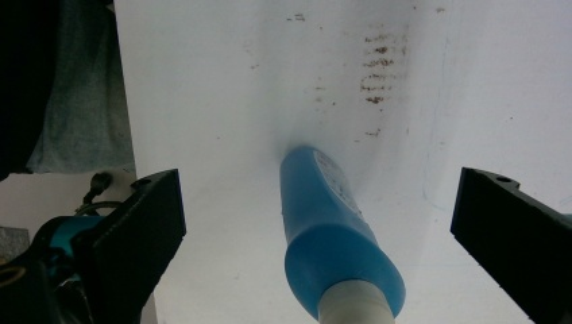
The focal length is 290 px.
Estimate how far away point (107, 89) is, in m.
0.361
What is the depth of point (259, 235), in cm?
32.4
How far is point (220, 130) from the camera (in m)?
0.290
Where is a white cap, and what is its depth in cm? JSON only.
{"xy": [352, 301], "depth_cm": 11.9}
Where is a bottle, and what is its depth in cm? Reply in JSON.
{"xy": [341, 274], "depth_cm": 13.3}
